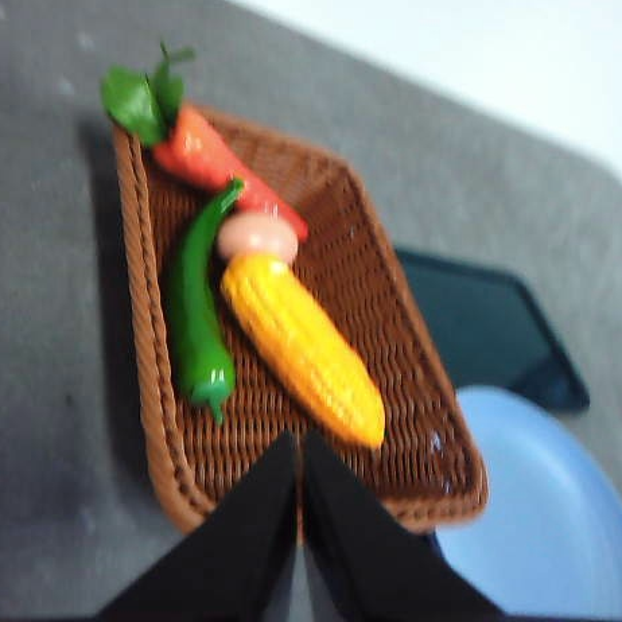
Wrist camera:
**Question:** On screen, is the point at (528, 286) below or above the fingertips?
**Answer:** above

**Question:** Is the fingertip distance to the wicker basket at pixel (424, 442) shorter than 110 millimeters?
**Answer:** nope

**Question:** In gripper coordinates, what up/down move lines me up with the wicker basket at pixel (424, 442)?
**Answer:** down: 140 millimeters

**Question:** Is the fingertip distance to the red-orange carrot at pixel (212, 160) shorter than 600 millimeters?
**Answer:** yep

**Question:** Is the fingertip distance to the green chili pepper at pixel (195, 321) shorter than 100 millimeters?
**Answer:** nope

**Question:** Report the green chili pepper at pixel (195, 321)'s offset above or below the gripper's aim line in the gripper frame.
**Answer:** down: 58 millimeters

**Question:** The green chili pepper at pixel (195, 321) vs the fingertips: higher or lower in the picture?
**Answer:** higher

